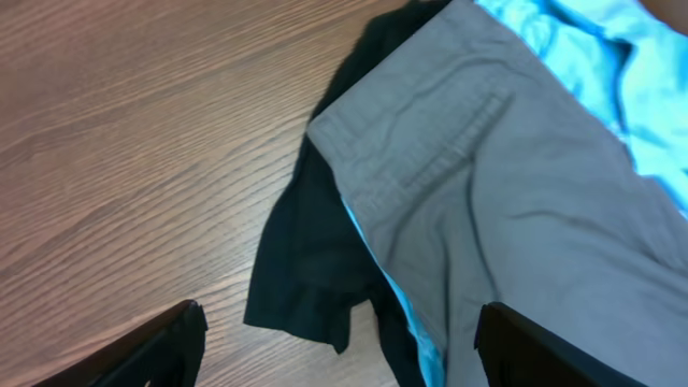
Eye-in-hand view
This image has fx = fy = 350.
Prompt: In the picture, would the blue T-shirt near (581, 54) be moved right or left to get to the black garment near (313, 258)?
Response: left

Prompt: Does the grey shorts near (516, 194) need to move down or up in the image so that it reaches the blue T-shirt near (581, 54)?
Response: up

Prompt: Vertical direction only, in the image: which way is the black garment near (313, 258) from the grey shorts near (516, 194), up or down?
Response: down

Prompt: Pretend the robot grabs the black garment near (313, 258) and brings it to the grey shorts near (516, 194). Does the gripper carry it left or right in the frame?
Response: right

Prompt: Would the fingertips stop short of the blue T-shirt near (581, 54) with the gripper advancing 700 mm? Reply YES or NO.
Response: NO

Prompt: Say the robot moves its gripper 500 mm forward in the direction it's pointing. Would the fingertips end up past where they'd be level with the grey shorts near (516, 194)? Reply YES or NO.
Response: YES

